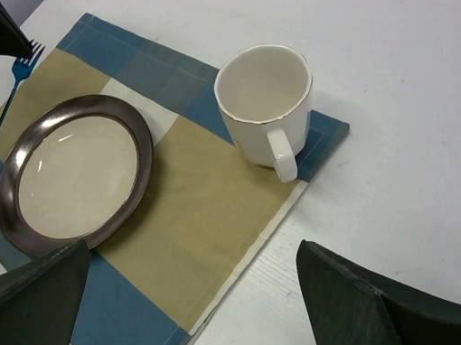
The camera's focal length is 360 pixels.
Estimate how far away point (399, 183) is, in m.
0.35
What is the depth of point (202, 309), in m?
0.35
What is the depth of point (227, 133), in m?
0.42
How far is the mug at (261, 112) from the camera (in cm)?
34.2
